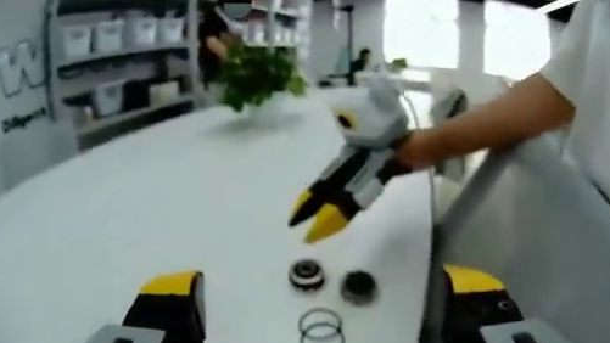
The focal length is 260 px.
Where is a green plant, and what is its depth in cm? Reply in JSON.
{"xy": [256, 72], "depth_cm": 83.8}
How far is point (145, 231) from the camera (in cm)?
36.2
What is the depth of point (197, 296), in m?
0.086
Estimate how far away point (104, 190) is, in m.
0.482
